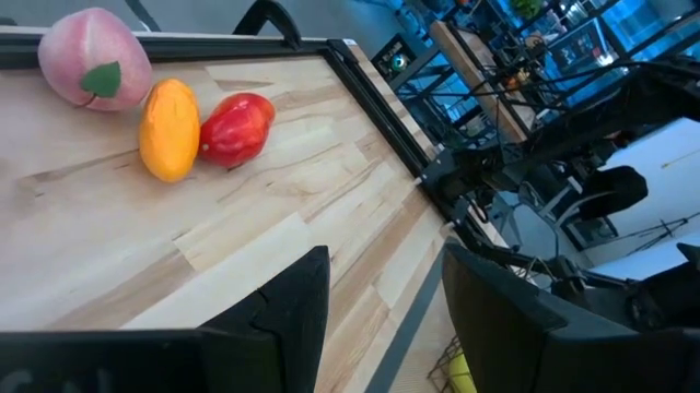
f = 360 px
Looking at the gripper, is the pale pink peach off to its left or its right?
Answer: left
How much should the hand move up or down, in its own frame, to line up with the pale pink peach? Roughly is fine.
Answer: up 3 inches
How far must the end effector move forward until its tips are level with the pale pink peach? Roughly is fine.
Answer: 8 inches
